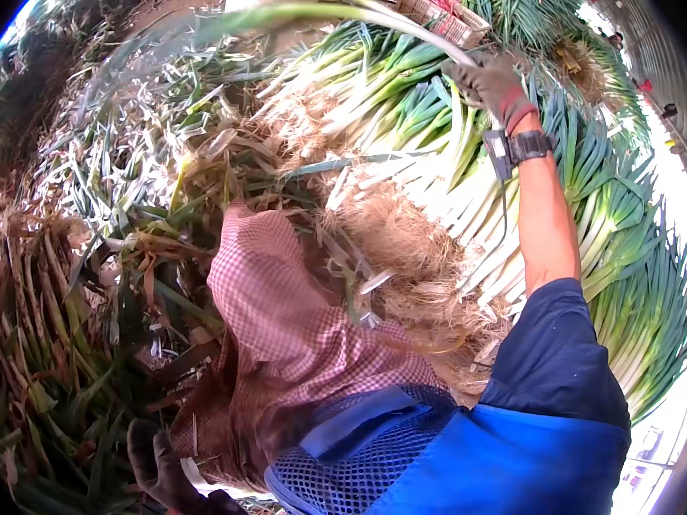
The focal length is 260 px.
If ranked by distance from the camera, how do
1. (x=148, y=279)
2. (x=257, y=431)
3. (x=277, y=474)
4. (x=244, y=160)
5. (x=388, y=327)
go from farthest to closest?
(x=244, y=160), (x=388, y=327), (x=148, y=279), (x=257, y=431), (x=277, y=474)

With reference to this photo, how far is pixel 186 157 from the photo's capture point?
1.968ft

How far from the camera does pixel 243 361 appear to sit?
1.369ft

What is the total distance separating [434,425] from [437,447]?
0.039 meters

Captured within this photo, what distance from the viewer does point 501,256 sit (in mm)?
519

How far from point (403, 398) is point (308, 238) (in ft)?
1.994

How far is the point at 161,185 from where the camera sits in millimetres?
585

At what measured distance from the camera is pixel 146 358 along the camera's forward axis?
0.676 meters

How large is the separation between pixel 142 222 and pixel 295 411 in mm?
517

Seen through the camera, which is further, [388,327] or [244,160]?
[244,160]

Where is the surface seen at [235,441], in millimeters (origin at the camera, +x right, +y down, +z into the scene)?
(-201, 349, 375)

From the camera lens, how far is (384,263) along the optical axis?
665 millimetres

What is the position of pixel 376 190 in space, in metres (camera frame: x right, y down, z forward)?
(0.088, -0.178, 0.679)

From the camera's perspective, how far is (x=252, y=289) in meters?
0.348

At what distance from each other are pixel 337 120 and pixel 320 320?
62.1cm

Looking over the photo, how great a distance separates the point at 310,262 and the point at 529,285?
641mm

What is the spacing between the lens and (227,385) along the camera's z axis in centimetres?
47.3

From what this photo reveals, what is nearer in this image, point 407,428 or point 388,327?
point 407,428

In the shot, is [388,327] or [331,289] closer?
[388,327]

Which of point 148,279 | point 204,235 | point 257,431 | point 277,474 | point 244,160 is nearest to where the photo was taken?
point 277,474

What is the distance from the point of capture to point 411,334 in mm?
766

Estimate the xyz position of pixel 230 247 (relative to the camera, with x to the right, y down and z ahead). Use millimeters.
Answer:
(-166, -15, 363)

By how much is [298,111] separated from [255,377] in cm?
75.2
